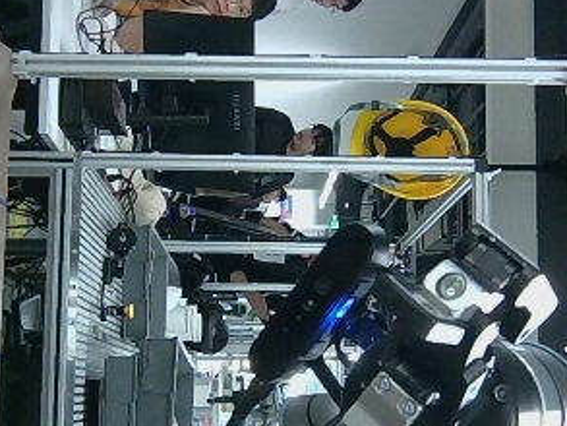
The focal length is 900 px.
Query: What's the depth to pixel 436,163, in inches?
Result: 82.7 inches
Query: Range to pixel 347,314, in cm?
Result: 38.1 centimeters
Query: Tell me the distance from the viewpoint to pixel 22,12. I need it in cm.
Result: 223.4 centimeters
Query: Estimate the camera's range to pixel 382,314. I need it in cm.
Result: 35.3 centimeters
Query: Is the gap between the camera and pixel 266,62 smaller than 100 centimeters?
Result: No
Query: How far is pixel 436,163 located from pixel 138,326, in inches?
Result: 41.1 inches
